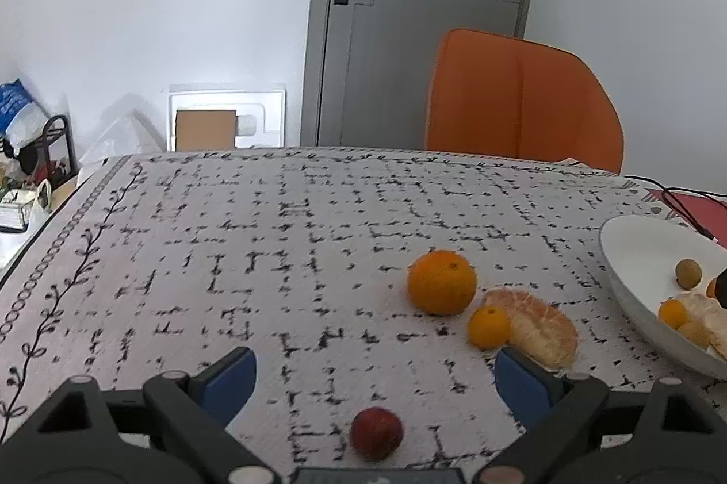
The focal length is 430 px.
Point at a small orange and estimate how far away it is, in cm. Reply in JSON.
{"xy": [489, 325], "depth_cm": 23.4}
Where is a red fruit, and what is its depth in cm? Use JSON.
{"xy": [377, 431], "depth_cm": 17.1}
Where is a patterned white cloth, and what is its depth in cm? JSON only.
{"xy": [172, 260], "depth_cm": 27.1}
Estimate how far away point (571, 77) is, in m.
0.794
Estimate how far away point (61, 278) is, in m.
0.237
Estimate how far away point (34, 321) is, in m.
0.198
